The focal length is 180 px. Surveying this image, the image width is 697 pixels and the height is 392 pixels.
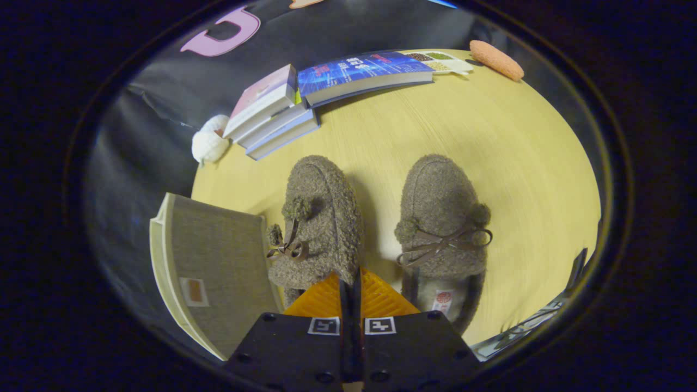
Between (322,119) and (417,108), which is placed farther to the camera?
(322,119)

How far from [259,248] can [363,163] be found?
22.0 cm

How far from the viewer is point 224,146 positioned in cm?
38.2

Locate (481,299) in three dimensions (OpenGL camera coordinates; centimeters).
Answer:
(16.7, -14.4, -15.2)

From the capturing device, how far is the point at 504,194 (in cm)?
17.4

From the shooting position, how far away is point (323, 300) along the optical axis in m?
0.092

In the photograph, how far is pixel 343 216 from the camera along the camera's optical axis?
0.431 feet

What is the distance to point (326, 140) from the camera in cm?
29.0

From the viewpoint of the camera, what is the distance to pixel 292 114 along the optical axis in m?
0.270

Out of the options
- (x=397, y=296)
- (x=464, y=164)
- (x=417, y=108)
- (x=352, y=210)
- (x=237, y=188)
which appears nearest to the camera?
(x=397, y=296)

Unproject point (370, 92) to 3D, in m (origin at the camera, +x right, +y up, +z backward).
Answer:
(0.037, 0.255, -0.294)

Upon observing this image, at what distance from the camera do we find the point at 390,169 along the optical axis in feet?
0.788

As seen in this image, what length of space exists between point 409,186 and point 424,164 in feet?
0.094

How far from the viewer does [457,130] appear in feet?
0.721

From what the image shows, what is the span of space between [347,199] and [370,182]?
11.4 cm

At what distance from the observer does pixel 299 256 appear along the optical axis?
12.2 cm

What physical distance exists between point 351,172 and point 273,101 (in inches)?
7.81

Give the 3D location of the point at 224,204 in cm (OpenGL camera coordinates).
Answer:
(-31.5, -0.5, -35.4)

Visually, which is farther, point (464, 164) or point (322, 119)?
point (322, 119)

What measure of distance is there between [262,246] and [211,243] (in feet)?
0.335

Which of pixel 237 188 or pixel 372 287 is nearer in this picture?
pixel 372 287

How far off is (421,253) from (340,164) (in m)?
0.195

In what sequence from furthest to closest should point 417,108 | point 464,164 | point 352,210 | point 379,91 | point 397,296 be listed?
point 379,91
point 417,108
point 464,164
point 352,210
point 397,296
